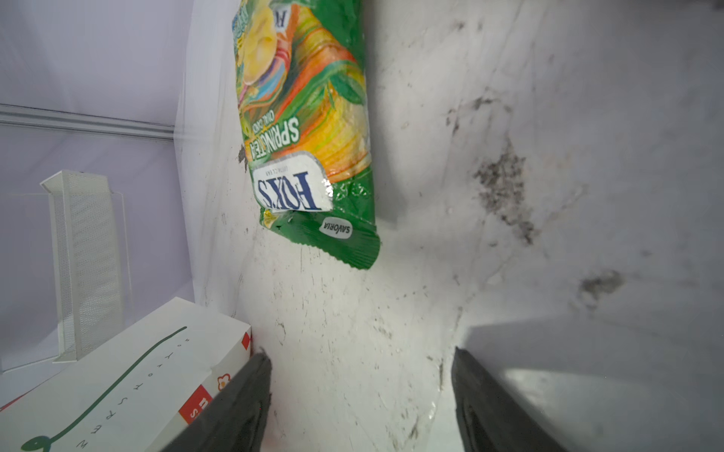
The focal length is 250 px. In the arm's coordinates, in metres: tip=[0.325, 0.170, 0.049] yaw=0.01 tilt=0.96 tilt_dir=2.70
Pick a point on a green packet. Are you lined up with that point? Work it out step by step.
Green packet: at (298, 40)
Where the gripper would land if it went straight down: (410, 332)
Offset right in the picture: about -0.039 m
Offset up in the picture: about 0.121 m
Picture right, in the arm's axes = (cos(yaw), sin(yaw)) = (cos(0.01), sin(0.01)) = (1.000, 0.010)
Picture up, in the arm's axes = (-sin(yaw), cos(yaw)) = (-0.010, 1.000)
Move = offset right * picture right + offset up * picture up = -0.039 * (1.000, 0.010) + 0.121 * (-0.010, 1.000) = (-0.040, 0.121) m
Goal = tip + move = (0.325, 0.170) + (-0.040, 0.121) = (0.285, 0.291) m
Distance to move = sqrt((-0.040)^2 + 0.121^2) = 0.127 m
Lined up (within 0.02 m)? 0.127 >= 0.02, so no
